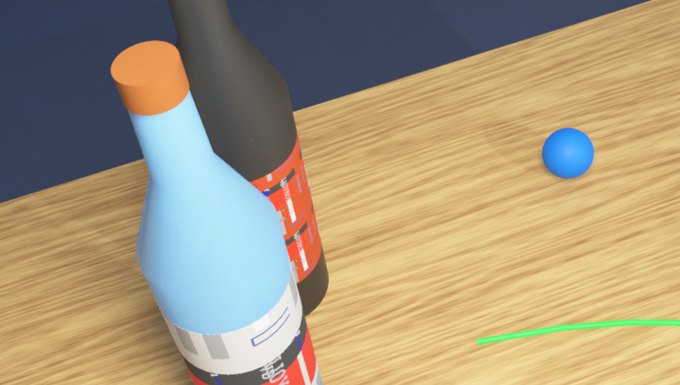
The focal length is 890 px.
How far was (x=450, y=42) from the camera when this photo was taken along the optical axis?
1805mm

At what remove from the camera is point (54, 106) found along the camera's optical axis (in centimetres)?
182.4

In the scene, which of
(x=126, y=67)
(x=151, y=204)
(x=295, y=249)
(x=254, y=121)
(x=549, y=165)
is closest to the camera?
(x=126, y=67)

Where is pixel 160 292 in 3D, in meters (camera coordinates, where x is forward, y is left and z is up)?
(0.454, 0.091, -0.051)

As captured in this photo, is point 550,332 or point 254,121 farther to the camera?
point 550,332

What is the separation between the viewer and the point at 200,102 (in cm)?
50.5

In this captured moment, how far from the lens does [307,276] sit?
0.627 meters

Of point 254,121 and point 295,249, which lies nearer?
point 254,121

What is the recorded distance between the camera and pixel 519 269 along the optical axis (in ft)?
2.152

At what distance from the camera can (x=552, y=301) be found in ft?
2.080

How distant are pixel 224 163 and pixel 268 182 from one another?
0.355 ft

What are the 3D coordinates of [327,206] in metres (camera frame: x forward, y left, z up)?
(0.722, 0.010, -0.012)

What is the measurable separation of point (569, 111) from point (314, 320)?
29.2 cm

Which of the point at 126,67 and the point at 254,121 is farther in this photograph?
the point at 254,121

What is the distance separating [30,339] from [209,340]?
0.841 ft

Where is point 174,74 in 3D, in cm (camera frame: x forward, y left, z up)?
(37.9, 7.0, 5.0)

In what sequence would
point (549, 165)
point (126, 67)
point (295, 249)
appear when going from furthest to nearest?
point (549, 165), point (295, 249), point (126, 67)

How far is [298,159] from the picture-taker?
1.856 ft

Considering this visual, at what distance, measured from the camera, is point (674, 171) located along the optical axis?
2.301 ft

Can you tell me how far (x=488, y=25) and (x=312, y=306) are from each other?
4.242 ft

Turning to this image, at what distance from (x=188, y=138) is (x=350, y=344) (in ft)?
0.900

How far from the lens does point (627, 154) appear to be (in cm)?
72.0

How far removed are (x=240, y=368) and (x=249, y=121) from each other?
139mm
